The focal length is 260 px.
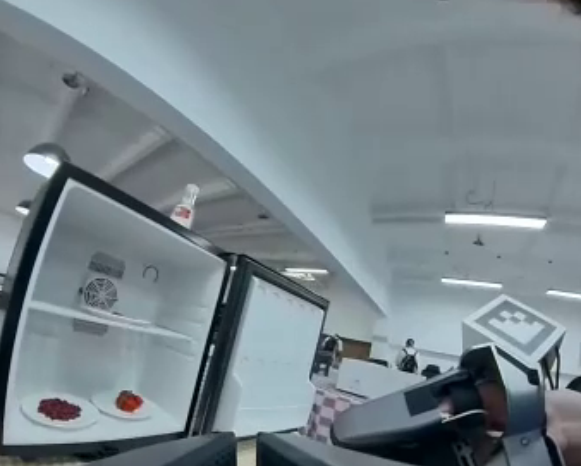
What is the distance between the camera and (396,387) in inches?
61.75

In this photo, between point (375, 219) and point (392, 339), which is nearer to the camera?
point (375, 219)

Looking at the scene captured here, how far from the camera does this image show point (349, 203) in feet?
12.406

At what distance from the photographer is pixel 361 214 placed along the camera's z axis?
4.227 metres

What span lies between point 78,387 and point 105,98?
3.618 meters

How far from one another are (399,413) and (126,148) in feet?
15.098

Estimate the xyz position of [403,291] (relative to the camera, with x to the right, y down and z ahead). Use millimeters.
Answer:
(2837, 1347, 6275)

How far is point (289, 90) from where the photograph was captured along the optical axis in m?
2.591

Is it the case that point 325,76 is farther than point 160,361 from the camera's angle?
Yes

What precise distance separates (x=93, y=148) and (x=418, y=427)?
4926mm

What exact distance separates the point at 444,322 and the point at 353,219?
3.905 meters

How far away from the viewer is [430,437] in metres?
0.137

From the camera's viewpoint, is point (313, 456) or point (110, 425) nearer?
point (313, 456)

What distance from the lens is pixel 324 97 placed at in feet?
9.563

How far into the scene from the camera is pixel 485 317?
7.67 inches

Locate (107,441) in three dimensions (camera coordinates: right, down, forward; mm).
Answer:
(-325, 360, 292)

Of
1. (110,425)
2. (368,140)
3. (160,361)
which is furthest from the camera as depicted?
(368,140)

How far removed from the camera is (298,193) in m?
2.558

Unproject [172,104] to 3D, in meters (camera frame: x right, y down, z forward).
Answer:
(-0.639, -0.774, 1.399)

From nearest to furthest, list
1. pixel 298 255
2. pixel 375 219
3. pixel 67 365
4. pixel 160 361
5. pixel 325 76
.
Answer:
pixel 67 365 → pixel 160 361 → pixel 325 76 → pixel 375 219 → pixel 298 255

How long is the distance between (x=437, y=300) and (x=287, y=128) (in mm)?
5537

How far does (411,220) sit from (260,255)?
121.19 inches

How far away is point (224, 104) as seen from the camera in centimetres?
177.7
